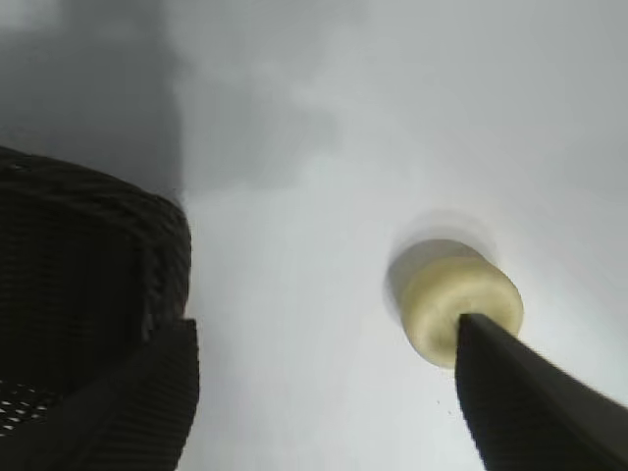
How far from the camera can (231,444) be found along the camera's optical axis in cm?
26.5

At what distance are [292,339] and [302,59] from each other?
0.451 feet

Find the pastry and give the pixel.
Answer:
[446,295]

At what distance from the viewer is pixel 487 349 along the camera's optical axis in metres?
0.102

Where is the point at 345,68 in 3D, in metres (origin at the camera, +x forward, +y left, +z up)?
(0.238, -0.013, 0.074)

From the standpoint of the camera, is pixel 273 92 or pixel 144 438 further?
pixel 273 92

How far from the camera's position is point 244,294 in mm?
252

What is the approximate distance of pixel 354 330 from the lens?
25.6 cm

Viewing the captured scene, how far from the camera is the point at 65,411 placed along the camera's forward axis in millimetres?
81

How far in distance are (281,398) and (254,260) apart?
0.075 metres

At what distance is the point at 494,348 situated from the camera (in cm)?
10.0

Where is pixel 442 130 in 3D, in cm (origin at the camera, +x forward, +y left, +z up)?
(24.2, -6.0, 4.5)

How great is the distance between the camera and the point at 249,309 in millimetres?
253

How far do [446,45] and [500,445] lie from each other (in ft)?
0.622

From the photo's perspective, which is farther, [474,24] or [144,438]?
[474,24]

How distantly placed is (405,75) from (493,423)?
176 mm

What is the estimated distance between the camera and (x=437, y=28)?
0.236 m
